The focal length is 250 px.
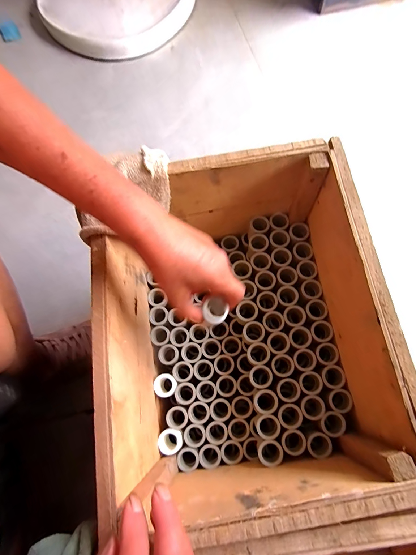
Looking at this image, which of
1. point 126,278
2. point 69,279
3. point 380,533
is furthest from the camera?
point 69,279

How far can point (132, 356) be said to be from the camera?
12.06 inches

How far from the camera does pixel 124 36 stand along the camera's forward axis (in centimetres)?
84.3

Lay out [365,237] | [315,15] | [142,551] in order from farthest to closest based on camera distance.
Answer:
[315,15] > [365,237] > [142,551]

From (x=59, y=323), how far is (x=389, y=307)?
1.981 ft

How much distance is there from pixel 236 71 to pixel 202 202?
2.052 feet

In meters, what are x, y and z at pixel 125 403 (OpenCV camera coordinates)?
(-0.089, 0.142, 0.258)

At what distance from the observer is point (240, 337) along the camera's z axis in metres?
0.384

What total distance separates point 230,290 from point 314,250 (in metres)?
0.193

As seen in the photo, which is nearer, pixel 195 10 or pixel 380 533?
pixel 380 533

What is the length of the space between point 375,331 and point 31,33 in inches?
48.58

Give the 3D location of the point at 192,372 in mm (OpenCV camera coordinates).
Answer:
(-22, 154, 370)

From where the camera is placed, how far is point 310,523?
0.172m

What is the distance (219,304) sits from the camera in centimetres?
30.1

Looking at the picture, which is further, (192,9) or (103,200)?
(192,9)

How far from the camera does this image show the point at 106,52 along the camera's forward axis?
865 millimetres

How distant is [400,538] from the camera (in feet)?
0.542

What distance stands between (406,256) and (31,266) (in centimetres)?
87.4

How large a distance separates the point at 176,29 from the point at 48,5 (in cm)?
38.7

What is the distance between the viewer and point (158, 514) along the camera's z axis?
145 mm

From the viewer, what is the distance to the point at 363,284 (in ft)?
0.873

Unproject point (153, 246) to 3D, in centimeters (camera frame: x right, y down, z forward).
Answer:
(-4.7, -2.2, 23.9)

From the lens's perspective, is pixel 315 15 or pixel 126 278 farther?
pixel 315 15
